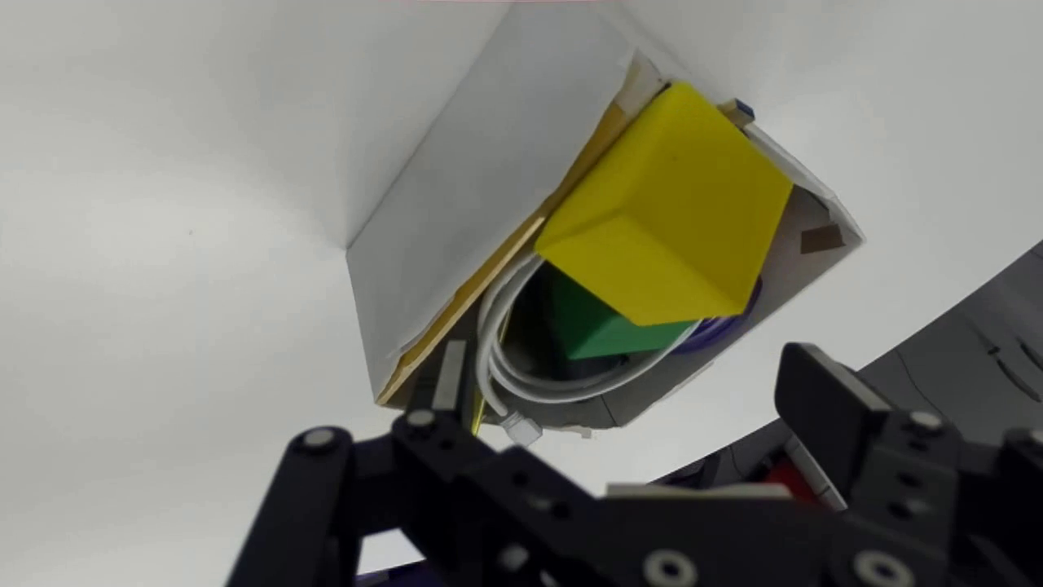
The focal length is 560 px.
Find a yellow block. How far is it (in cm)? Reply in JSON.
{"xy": [657, 235], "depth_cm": 14.5}
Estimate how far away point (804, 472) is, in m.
3.274
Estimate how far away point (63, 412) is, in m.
0.326
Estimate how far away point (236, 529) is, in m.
0.499
